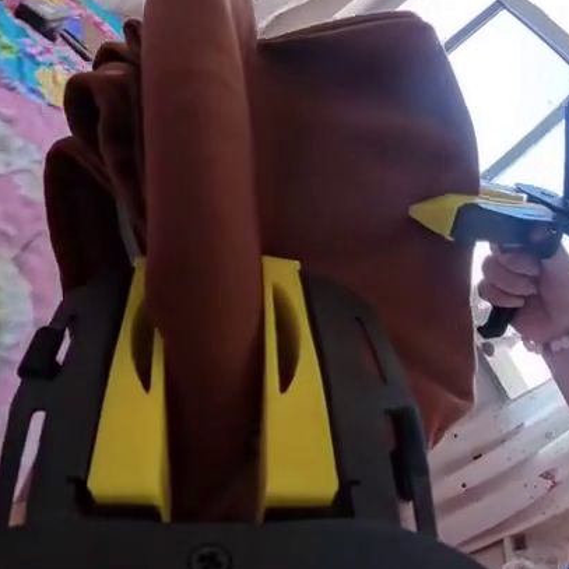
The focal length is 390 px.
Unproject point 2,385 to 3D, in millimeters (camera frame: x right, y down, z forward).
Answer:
(-265, 103, 307)

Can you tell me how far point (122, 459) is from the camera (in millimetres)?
64

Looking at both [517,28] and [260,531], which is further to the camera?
[517,28]

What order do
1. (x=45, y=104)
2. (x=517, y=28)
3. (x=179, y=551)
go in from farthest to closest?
(x=517, y=28) > (x=45, y=104) > (x=179, y=551)

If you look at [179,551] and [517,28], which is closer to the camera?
[179,551]

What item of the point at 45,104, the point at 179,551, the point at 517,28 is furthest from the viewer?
the point at 517,28

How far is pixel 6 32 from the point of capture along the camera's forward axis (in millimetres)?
650

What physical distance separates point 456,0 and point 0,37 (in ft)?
7.744

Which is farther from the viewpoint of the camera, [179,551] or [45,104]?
[45,104]

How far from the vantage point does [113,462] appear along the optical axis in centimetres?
6.3

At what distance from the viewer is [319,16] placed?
188.5 centimetres

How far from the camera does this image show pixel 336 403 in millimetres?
80

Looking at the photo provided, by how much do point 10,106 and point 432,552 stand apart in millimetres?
780

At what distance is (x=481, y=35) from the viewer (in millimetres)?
1813

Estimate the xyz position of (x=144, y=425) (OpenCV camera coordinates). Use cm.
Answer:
(-2.6, 2.8, 7.0)

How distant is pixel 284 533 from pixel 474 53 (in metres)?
2.456

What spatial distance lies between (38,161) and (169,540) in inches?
25.56

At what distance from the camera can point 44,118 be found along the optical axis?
0.613m

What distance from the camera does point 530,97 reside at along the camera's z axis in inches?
67.43

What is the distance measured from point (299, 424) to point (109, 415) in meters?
0.037

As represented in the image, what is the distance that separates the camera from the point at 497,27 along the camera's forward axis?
177.2cm

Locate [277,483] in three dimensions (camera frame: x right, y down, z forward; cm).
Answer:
(0.0, 3.5, 6.6)
